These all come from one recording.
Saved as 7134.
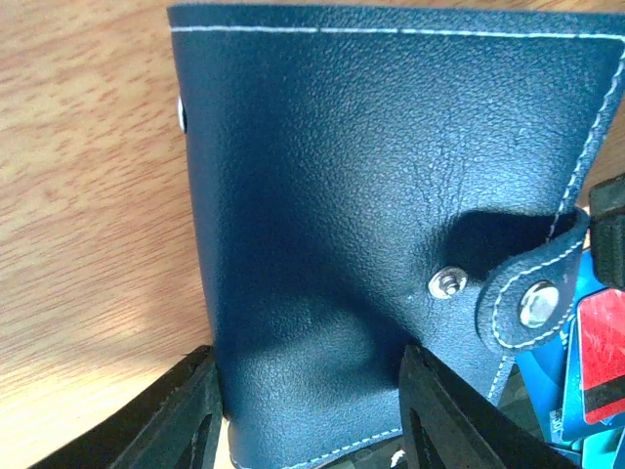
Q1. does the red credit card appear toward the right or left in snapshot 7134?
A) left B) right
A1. B) right

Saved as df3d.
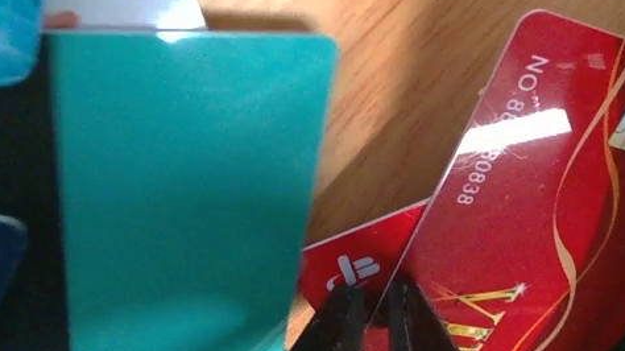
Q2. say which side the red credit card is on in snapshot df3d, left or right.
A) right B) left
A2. A) right

